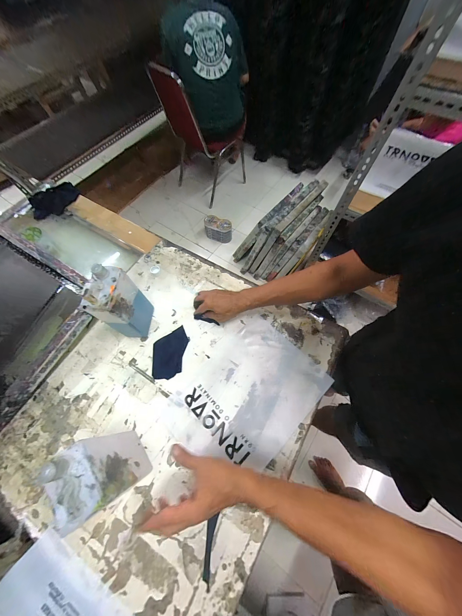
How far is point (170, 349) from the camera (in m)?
0.55
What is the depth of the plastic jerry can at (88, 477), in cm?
36.8
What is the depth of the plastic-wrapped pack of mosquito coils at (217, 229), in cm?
166.1
